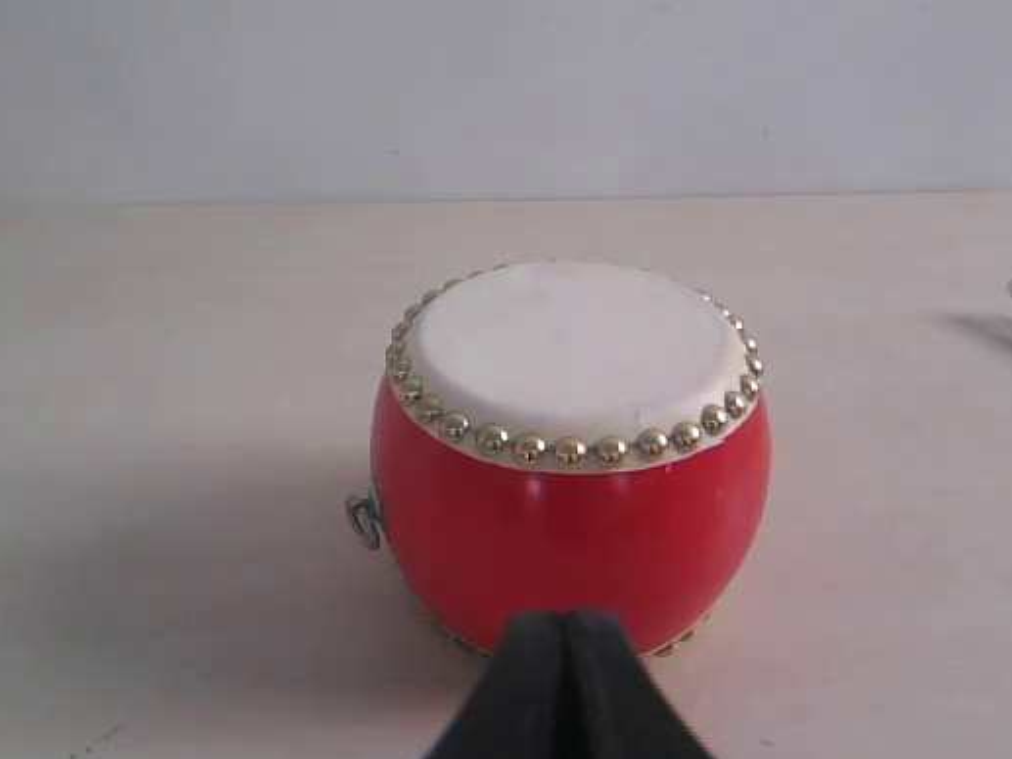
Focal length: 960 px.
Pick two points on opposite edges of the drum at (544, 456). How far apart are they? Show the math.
Actual size ≈ 13.3 cm
Edge pixels: (371, 454), (770, 459)
Size in pixels = √((770 − 371)² + (459 − 454)²) = 399 px
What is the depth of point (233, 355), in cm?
49.9
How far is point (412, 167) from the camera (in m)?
0.655
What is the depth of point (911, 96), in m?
0.657
